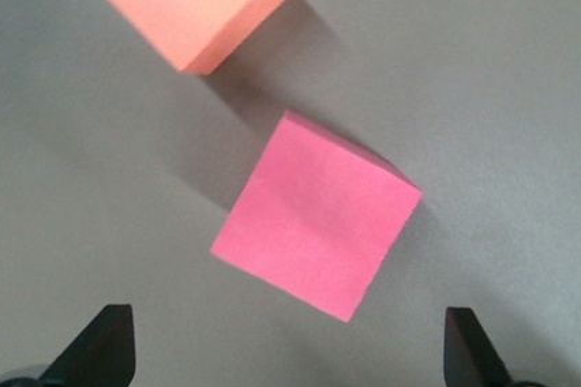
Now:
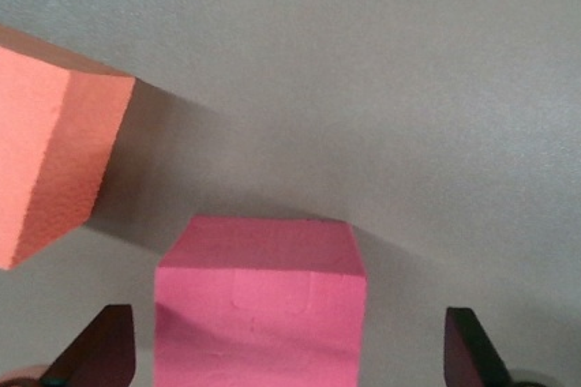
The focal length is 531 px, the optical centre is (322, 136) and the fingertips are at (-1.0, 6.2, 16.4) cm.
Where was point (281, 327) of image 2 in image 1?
[347, 200]
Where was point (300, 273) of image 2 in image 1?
[379, 169]
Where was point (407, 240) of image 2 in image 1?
[432, 202]
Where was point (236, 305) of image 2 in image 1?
[324, 171]
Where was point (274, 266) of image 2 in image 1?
[360, 157]
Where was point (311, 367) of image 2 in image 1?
[354, 240]
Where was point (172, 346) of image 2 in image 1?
[268, 177]
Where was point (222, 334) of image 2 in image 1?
[305, 187]
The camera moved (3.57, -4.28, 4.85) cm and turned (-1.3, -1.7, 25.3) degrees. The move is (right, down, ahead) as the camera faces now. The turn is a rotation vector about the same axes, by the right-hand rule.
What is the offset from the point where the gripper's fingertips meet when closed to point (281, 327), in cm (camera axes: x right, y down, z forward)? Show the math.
Same point in image 1: (347, 200)
Lens distortion: small
Corrected for the turn = (347, 200) rotated by (1.3, 1.7, -25.3) degrees = (385, 168)
Disparity in y = 168 - 327 = -159 px
Pixels from centre = 168 - 136 = 32 px
Depth = (focal length · move down - pixels from centre · move ahead) / disparity = (531 · (-4.28) - 32 · 4.85) / (-159) = (-2272.68 - 155.2) / (-159) = -2427.88 / (-159) = 15.3 cm
Right of the camera = (x - centre x) · depth / focal length = (281 - 322) · 15.3 / 531 = -1.2 cm
Down from the camera = (y - centre y) · depth / focal length = (327 - 136) · 15.3 / 531 = 5.5 cm
Offset = (right, down, depth) - fingertips = (-1.2, 5.5, 15.3) - (-1.0, 6.2, 16.4) = (-0.2, -0.7, -1.1) cm
Between the fingers? yes
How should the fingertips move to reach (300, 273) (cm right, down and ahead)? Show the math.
Same point in image 1: (379, 169)
Lens distortion: small
Corrected for the turn = (379, 169) rotated by (1.3, 1.7, -25.3) degrees = (401, 126)
Disparity in y = 126 - 273 = -147 px
Pixels from centre = 126 - 136 = -10 px
Depth = (focal length · move down - pixels from centre · move ahead) / disparity = (531 · (-4.28) - (-10) · 4.85) / (-147) = (-2272.68 - (-48.5)) / (-147) = -2224.18 / (-147) = 15.1 cm
Right of the camera = (x - centre x) · depth / focal length = (300 - 322) · 15.1 / 531 = -0.6 cm
Down from the camera = (y - centre y) · depth / focal length = (273 - 136) · 15.1 / 531 = 3.9 cm
Offset = (right, down, depth) - fingertips = (-0.6, 3.9, 15.1) - (-1.0, 6.2, 16.4) = (0.4, -2.3, -1.3) cm
Between the fingers? no
